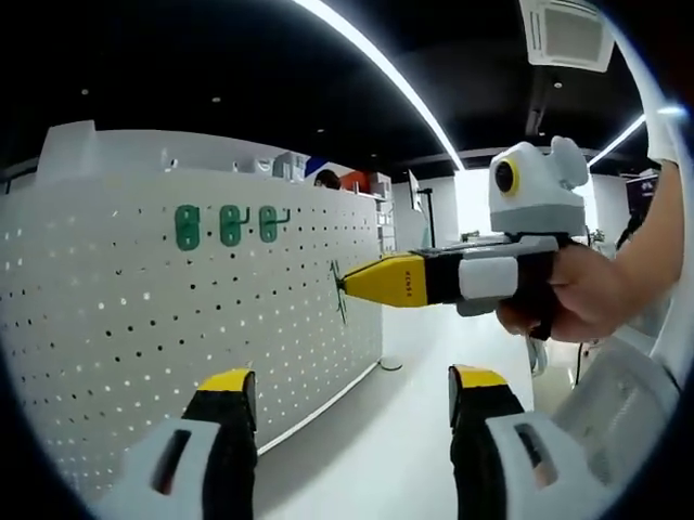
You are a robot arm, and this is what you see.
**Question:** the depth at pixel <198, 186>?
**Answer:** 186 mm, roughly.

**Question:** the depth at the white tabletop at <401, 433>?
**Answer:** 274 mm, roughly.

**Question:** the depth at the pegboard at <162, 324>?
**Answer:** 158 mm, roughly.

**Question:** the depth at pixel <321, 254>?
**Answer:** 343 mm, roughly.

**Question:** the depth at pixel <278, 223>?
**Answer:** 276 mm, roughly.

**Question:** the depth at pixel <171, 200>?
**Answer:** 164 mm, roughly.

